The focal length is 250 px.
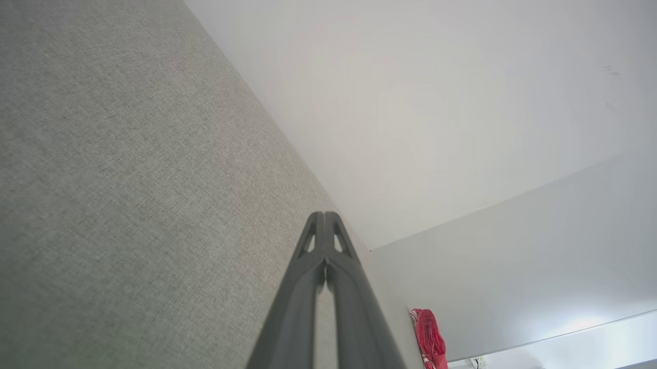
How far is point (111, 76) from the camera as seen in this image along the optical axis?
0.187 meters

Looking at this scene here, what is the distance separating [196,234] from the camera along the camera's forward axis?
7.36 inches

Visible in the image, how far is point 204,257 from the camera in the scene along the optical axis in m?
0.184

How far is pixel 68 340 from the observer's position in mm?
110

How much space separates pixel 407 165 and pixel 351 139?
0.534 feet

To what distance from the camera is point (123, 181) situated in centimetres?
16.0

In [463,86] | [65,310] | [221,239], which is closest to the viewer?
[65,310]

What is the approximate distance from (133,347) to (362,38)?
584mm

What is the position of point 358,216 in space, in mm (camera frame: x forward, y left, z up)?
(762, -93, -116)

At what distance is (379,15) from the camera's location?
19.83 inches

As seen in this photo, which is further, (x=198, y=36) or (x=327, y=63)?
(x=327, y=63)

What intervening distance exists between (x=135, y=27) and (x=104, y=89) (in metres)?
0.104

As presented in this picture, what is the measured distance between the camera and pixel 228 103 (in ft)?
1.034

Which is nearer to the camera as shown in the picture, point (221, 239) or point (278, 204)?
point (221, 239)

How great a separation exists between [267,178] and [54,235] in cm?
19.5

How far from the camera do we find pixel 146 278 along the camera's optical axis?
0.485ft

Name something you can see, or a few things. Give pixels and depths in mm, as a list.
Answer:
- garment [428,338]: 529 mm

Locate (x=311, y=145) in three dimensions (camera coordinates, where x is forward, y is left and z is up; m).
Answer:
(0.663, 0.041, 0.086)
